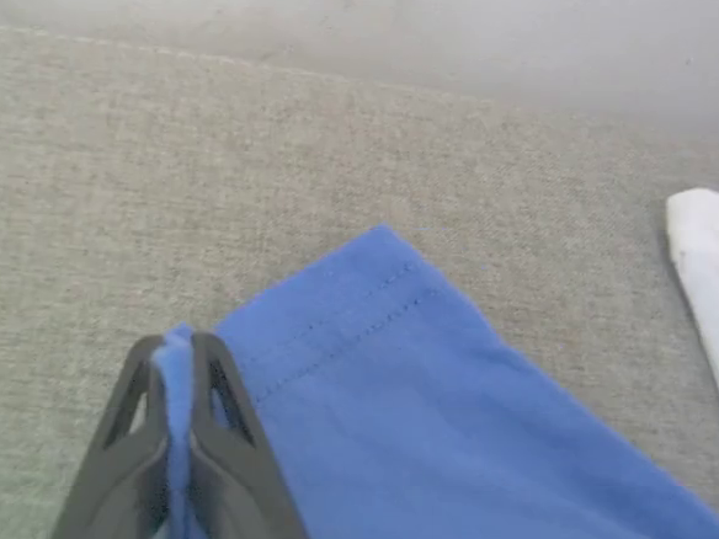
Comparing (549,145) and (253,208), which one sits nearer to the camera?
(253,208)

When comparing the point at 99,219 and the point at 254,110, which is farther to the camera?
the point at 254,110

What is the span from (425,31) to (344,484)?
0.854ft

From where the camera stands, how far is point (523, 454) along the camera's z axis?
130 mm

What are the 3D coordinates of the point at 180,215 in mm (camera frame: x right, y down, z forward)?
(-40, -12, 133)

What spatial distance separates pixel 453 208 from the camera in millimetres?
158

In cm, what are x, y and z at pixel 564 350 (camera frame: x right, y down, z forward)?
(4.4, 1.8, 14.7)

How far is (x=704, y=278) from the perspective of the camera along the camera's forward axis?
0.555 feet

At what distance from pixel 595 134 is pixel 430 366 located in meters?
0.093

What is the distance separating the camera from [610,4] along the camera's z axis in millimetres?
311

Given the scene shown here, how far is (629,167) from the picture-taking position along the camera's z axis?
0.185 m

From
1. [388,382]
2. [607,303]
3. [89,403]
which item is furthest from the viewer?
[607,303]

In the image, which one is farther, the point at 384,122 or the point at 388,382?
the point at 384,122

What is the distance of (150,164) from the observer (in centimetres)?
13.8

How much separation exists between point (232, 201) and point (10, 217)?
50 millimetres

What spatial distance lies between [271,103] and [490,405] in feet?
0.295

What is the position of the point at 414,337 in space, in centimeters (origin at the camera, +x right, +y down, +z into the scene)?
(1.1, 1.5, 13.5)

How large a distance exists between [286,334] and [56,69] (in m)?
0.091

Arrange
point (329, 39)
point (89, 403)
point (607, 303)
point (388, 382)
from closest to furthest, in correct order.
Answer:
point (89, 403)
point (388, 382)
point (607, 303)
point (329, 39)

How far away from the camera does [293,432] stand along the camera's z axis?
4.62 inches

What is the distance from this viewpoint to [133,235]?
0.417ft

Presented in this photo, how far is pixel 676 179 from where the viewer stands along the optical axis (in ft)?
0.617
